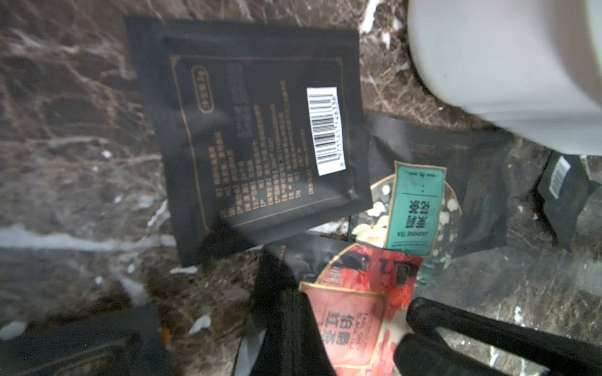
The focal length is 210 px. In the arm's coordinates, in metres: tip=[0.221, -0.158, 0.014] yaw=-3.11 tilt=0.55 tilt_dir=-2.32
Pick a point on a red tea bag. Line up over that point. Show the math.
Red tea bag: at (355, 312)
Where the gripper would land: (294, 299)
Error right in the picture ≈ 0.028 m
Error up in the picture ≈ -0.008 m
Picture right, in the arm's axes = (cos(yaw), sin(yaw)) = (cos(-3.11), sin(-3.11)) = (-1.000, -0.032)
Picture up, in the arm's axes = (-sin(yaw), cos(yaw)) = (0.032, -1.000)
Move = error right × picture right + error up × picture up = 0.028 × (-1.000, -0.032) + (-0.008) × (0.032, -1.000) = (-0.028, 0.007) m
Target = tip + move = (0.221, -0.158) + (-0.028, 0.007) = (0.193, -0.151) m
Distance to move = √((-0.028)² + 0.007²) = 0.029 m
Lined up to begin with (within 0.02 m)? 0.029 ≥ 0.02, so no
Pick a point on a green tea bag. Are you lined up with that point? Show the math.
Green tea bag: at (414, 207)
Where the gripper would land: (294, 299)
Error right in the picture ≈ 0.068 m
Error up in the picture ≈ 0.036 m
Picture right, in the arm's axes = (cos(yaw), sin(yaw)) = (cos(-3.11), sin(-3.11)) = (-1.000, -0.032)
Picture up, in the arm's axes = (-sin(yaw), cos(yaw)) = (0.032, -1.000)
Move = error right × picture right + error up × picture up = 0.068 × (-1.000, -0.032) + 0.036 × (0.032, -1.000) = (-0.067, -0.038) m
Target = tip + move = (0.221, -0.158) + (-0.067, -0.038) = (0.154, -0.196) m
Distance to move = √((-0.067)² + (-0.038)²) = 0.077 m
Lined up (within 0.02 m)? 0.077 ≥ 0.02, so no
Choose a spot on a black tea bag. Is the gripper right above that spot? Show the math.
Black tea bag: at (254, 130)
Where the gripper would land: (294, 299)
Error right in the picture ≈ -0.018 m
Error up in the picture ≈ 0.071 m
Picture right, in the arm's axes = (cos(yaw), sin(yaw)) = (cos(-3.11), sin(-3.11)) = (-1.000, -0.032)
Picture up, in the arm's axes = (-sin(yaw), cos(yaw)) = (0.032, -1.000)
Move = error right × picture right + error up × picture up = -0.018 × (-1.000, -0.032) + 0.071 × (0.032, -1.000) = (0.020, -0.070) m
Target = tip + move = (0.221, -0.158) + (0.020, -0.070) = (0.241, -0.228) m
Distance to move = √(0.020² + (-0.070)²) = 0.073 m
Lined up (within 0.02 m)? 0.073 ≥ 0.02, so no
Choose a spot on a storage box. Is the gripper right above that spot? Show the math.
Storage box: at (505, 65)
Where the gripper would land: (294, 299)
Error right in the picture ≈ 0.069 m
Error up in the picture ≈ 0.093 m
Picture right, in the arm's axes = (cos(yaw), sin(yaw)) = (cos(-3.11), sin(-3.11)) = (-1.000, -0.032)
Picture up, in the arm's axes = (-sin(yaw), cos(yaw)) = (0.032, -1.000)
Move = error right × picture right + error up × picture up = 0.069 × (-1.000, -0.032) + 0.093 × (0.032, -1.000) = (-0.066, -0.095) m
Target = tip + move = (0.221, -0.158) + (-0.066, -0.095) = (0.155, -0.253) m
Distance to move = √((-0.066)² + (-0.095)²) = 0.116 m
Lined up (within 0.02 m)? 0.116 ≥ 0.02, so no
